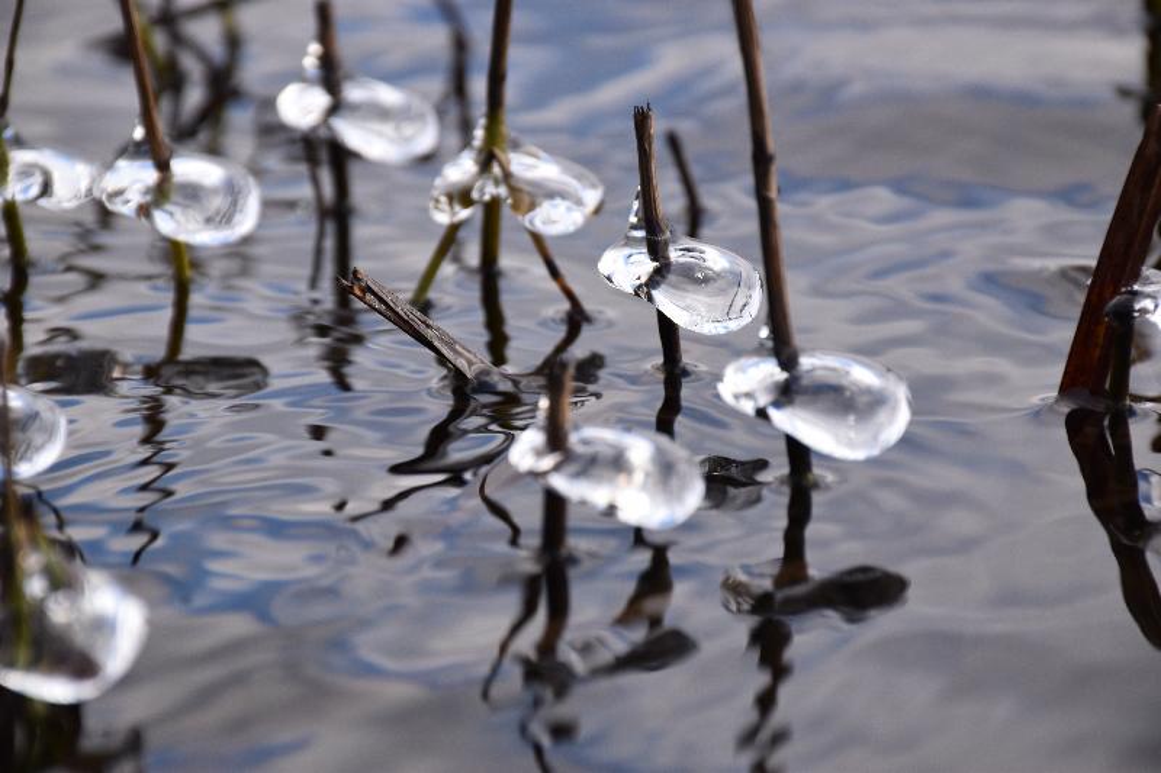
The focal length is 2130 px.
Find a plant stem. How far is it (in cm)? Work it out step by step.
Pixel: (656, 228)
Edges: (639, 106), (674, 370)
Apparent size = √((674 - 639)² + (370 - 106)²) = 266 px
Real size ≈ 6.2 cm
Distance = focal length × real size / apparent size = 2130 × 6.2 / 266 = 49.6 cm
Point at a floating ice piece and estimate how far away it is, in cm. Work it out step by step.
Pixel: (823, 401)
Edges: (721, 379), (910, 419)
Apparent size = √((910 - 721)² + (419 - 379)²) = 193 px
Real size ≈ 4.1 cm
Distance = focal length × real size / apparent size = 2130 × 4.1 / 193 = 45.2 cm
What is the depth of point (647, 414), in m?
0.534
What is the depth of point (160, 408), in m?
0.531
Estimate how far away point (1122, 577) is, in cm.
45.9
